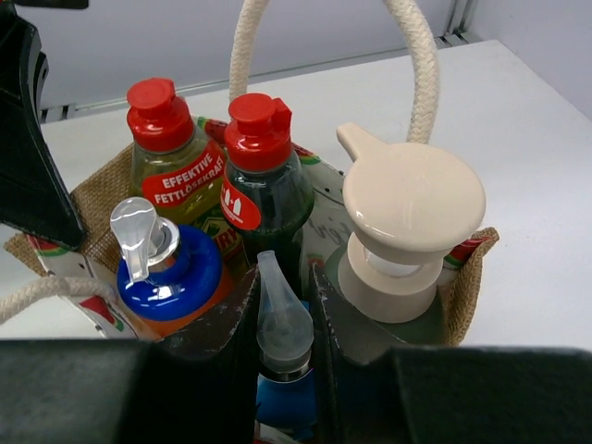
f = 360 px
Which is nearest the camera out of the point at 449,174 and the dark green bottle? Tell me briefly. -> The point at 449,174, it seems.
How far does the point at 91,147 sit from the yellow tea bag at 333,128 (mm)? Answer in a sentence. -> I can't find the yellow tea bag in this picture.
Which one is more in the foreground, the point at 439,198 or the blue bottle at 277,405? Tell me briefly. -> The point at 439,198, by the look of it.
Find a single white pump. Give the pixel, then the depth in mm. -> 412,199, 123 mm
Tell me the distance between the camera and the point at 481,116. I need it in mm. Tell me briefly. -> Its depth is about 456 mm.
